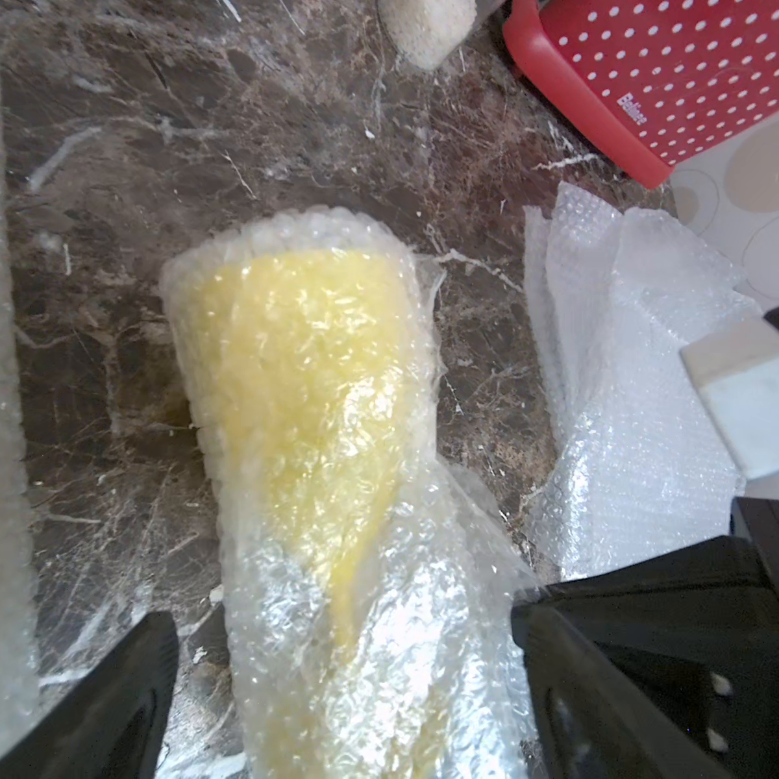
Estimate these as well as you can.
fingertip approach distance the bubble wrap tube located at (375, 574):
35 mm.
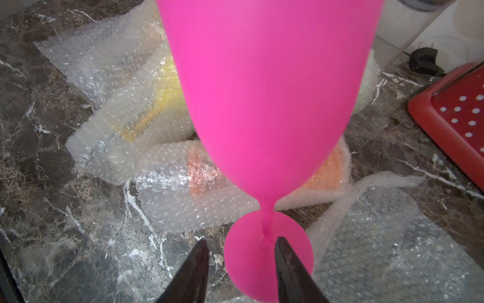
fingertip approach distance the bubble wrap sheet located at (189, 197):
72 mm.
